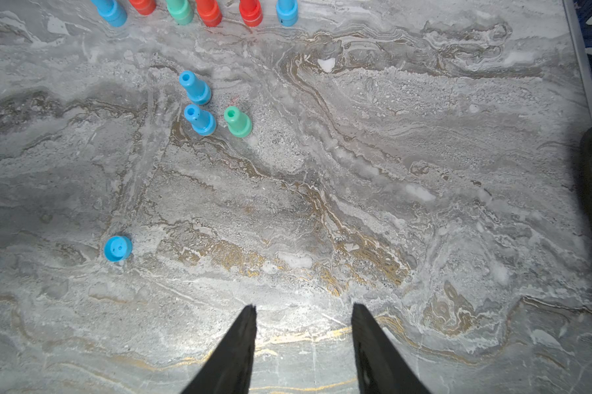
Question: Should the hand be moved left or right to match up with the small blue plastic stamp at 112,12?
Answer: The small blue plastic stamp at 112,12 is positioned to the gripper's left.

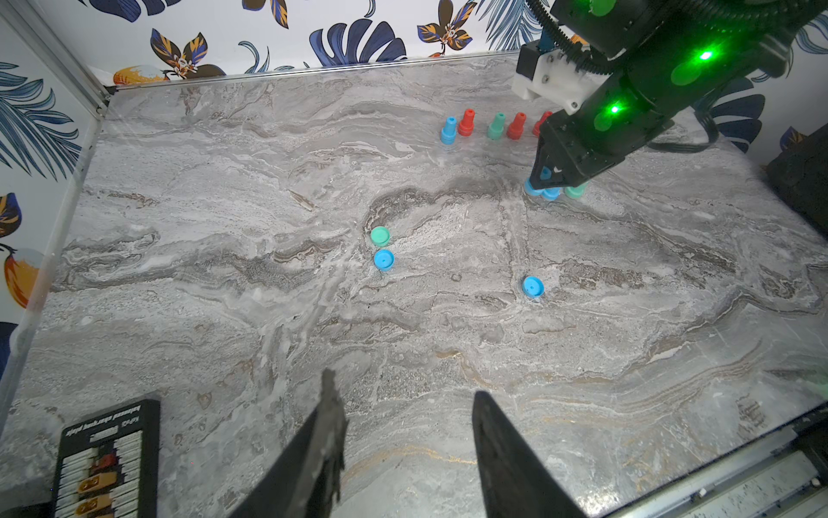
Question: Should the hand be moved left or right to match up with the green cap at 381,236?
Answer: The green cap at 381,236 is positioned to the gripper's left.

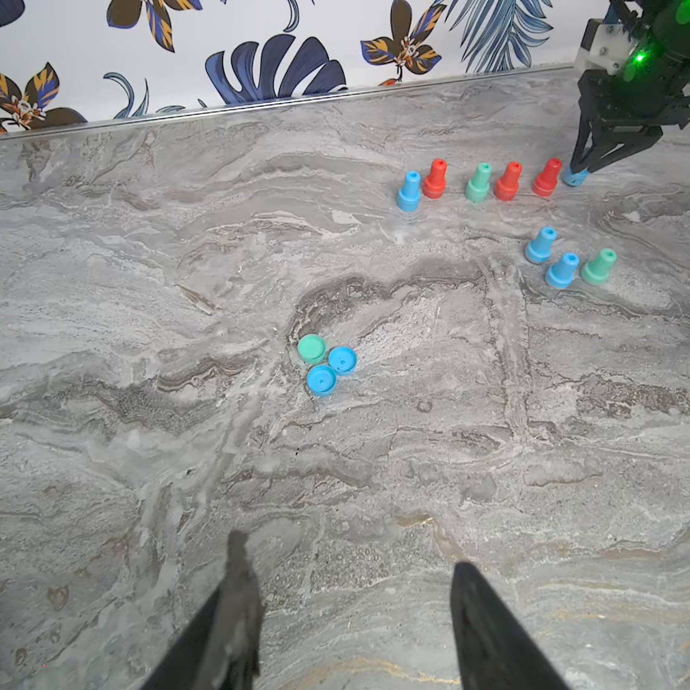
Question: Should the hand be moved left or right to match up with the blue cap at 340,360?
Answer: The blue cap at 340,360 is positioned to the gripper's left.

